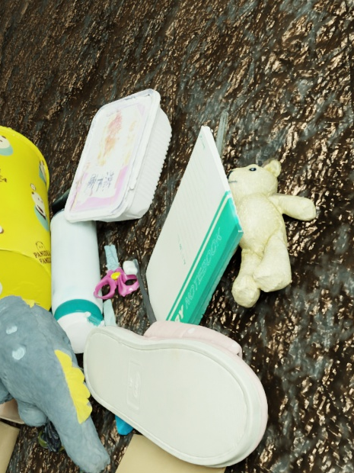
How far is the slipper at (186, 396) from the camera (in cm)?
65.0
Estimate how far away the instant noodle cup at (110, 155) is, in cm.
91.6
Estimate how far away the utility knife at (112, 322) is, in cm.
81.1
